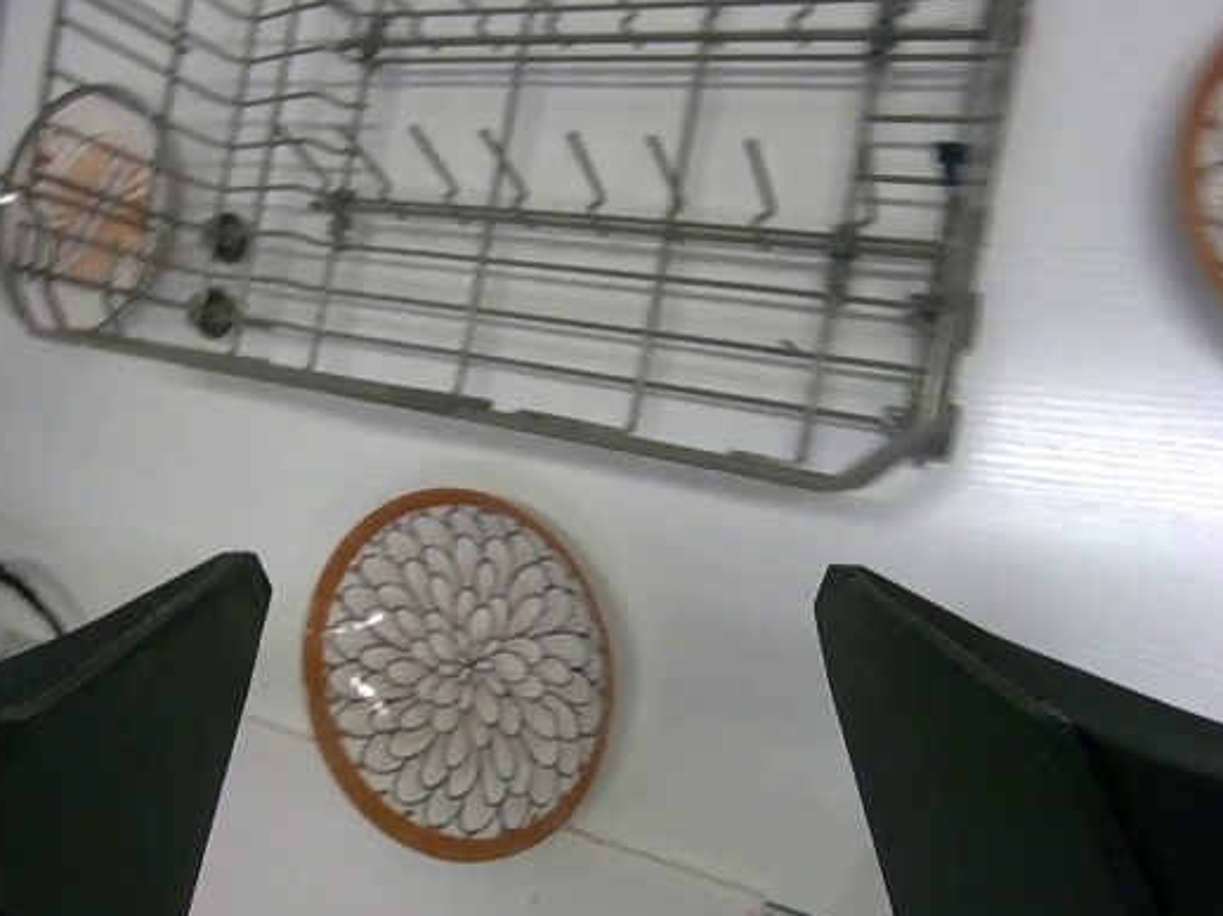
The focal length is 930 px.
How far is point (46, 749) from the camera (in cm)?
8.6
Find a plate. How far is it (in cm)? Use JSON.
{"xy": [456, 655], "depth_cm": 54.8}
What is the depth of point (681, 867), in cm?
48.3
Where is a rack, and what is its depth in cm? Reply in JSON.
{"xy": [598, 154], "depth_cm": 52.1}
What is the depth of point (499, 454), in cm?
54.6
